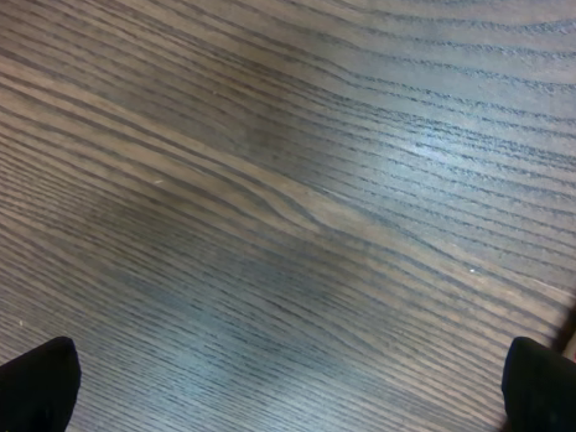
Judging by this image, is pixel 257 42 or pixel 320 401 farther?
pixel 320 401

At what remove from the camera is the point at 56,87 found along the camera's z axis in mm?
179

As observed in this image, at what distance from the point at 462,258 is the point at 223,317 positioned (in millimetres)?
113

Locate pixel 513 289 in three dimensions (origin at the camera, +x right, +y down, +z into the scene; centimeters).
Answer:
(10.1, 3.3, 17.9)

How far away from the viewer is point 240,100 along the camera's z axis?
0.175 m

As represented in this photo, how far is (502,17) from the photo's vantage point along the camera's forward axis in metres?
0.163

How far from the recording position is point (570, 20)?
16.2 cm

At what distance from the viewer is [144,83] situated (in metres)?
0.176

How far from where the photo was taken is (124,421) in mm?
202

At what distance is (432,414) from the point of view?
0.190 m

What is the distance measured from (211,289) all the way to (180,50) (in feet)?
0.353

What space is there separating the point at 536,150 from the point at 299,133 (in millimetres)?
101

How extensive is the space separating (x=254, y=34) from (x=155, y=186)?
8.0 cm

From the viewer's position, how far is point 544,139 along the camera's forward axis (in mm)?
169

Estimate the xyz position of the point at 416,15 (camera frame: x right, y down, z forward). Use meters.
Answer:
(0.053, -0.083, 0.165)

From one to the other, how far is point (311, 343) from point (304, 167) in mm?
82

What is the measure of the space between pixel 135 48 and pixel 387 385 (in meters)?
0.191

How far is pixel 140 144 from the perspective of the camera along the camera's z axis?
0.592 ft

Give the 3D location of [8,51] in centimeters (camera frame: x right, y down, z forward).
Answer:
(-12.6, -7.4, 17.8)
